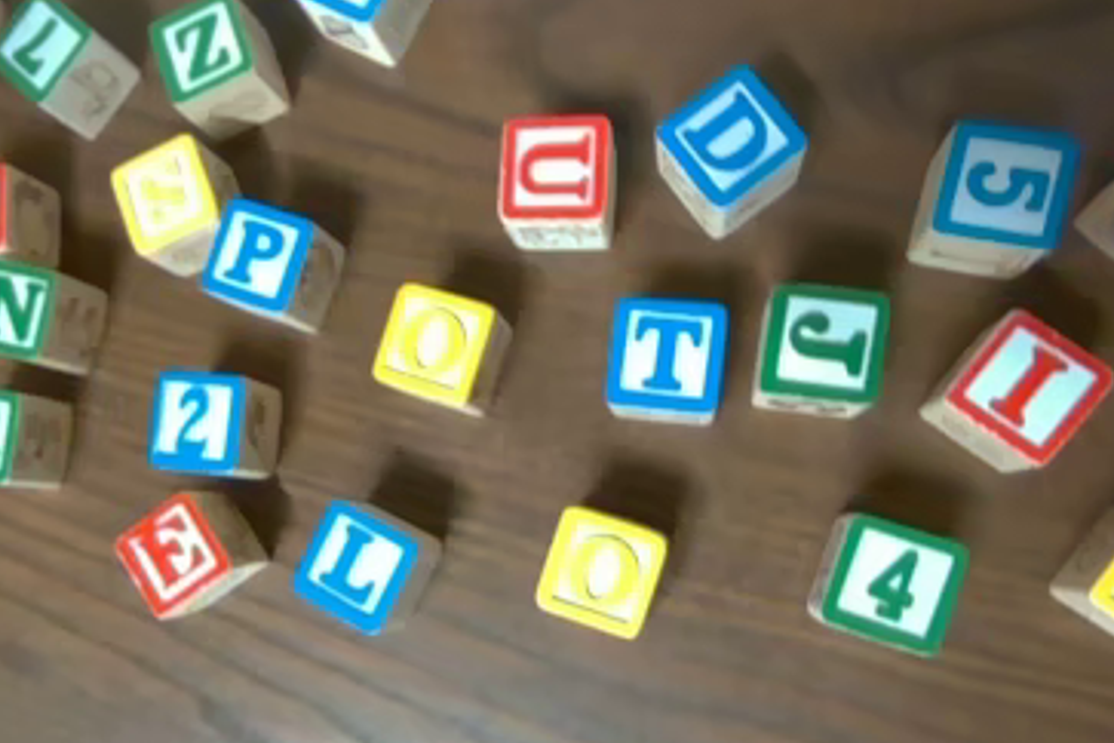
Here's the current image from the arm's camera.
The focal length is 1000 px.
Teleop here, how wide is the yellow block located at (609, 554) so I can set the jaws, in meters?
0.030 metres
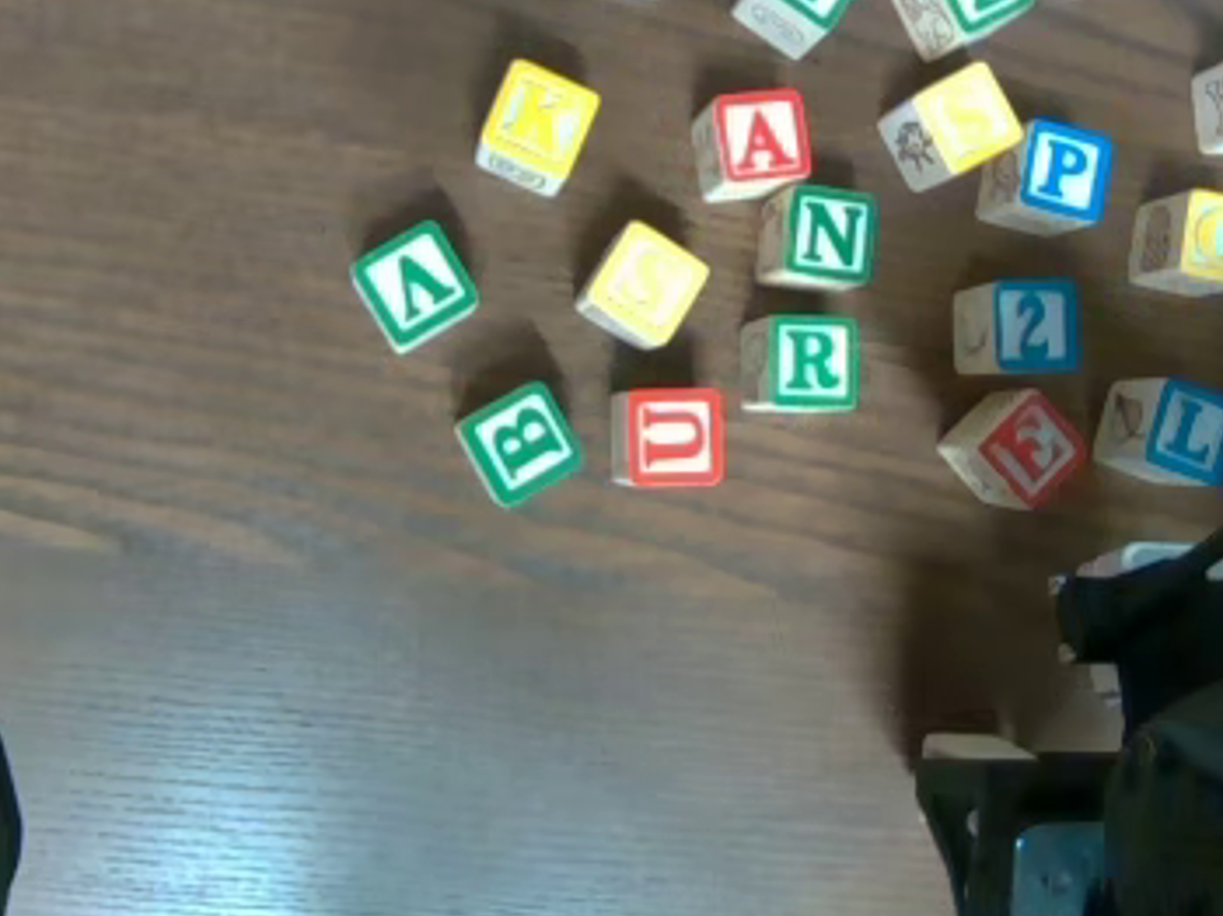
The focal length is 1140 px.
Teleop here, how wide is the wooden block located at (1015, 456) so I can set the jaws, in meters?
0.037 metres
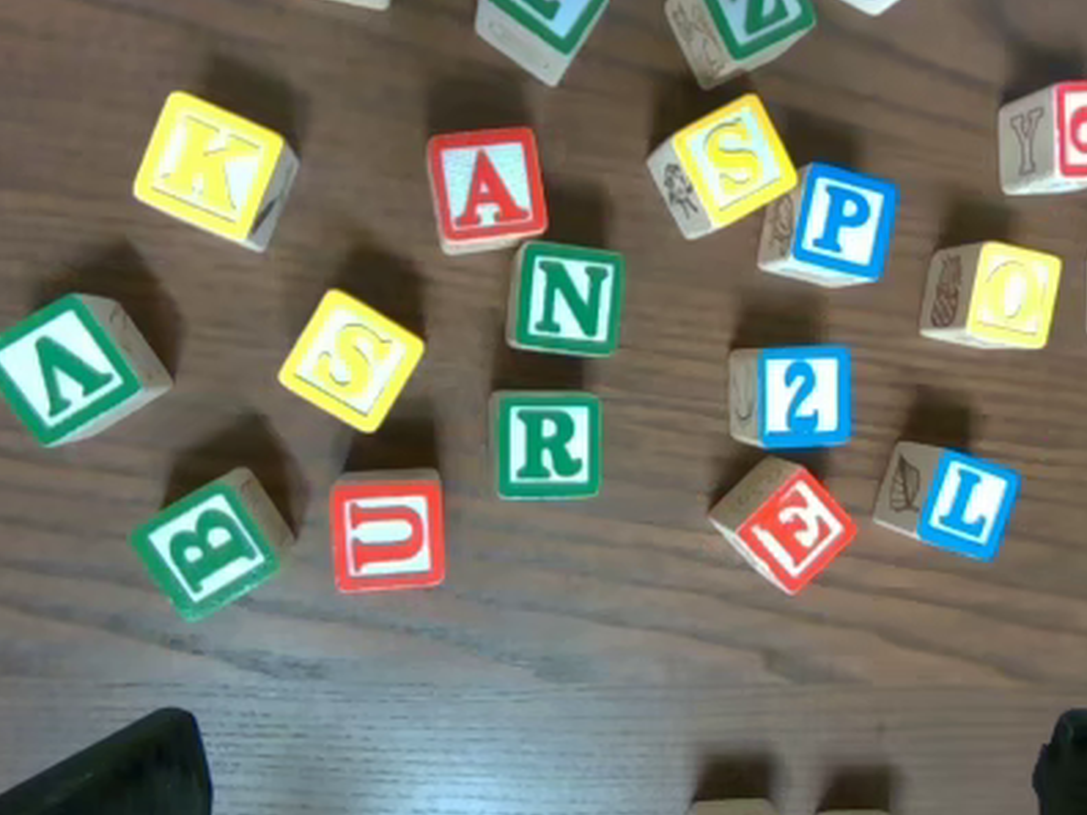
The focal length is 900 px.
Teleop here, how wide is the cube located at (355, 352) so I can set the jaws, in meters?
0.030 metres
